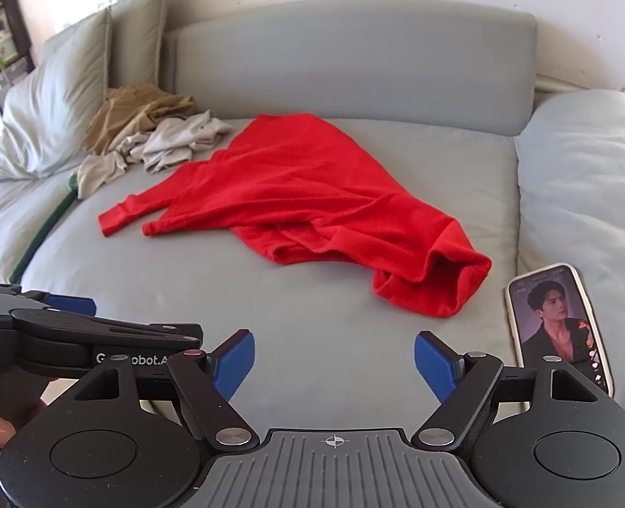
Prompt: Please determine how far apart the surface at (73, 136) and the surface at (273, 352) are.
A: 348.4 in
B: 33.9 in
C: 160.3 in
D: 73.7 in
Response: B

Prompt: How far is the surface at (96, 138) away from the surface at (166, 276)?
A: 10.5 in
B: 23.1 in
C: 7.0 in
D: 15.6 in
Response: B

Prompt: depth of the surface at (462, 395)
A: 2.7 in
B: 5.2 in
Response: A

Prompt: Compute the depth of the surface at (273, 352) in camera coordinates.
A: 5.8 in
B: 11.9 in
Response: B

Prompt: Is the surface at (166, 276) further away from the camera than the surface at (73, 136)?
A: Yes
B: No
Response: B

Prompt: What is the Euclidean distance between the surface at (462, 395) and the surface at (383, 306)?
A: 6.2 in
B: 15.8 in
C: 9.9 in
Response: C

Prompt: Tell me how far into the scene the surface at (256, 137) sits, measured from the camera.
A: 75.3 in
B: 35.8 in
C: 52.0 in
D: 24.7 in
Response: D

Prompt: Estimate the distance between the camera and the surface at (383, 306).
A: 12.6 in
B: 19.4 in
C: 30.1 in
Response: A

